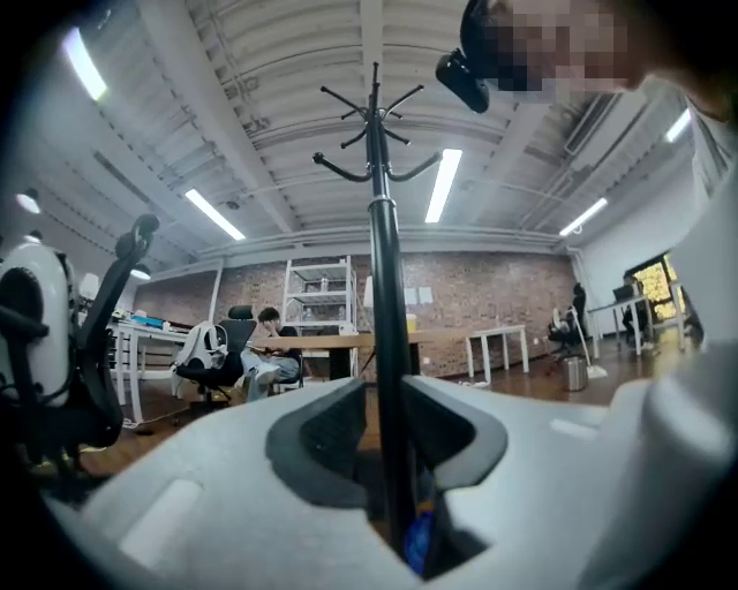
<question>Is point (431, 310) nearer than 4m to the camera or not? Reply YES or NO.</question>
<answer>YES.</answer>
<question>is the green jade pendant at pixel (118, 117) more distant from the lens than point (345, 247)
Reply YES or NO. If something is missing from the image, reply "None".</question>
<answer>None</answer>
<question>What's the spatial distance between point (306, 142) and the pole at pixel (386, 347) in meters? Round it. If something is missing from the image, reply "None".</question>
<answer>2.4</answer>
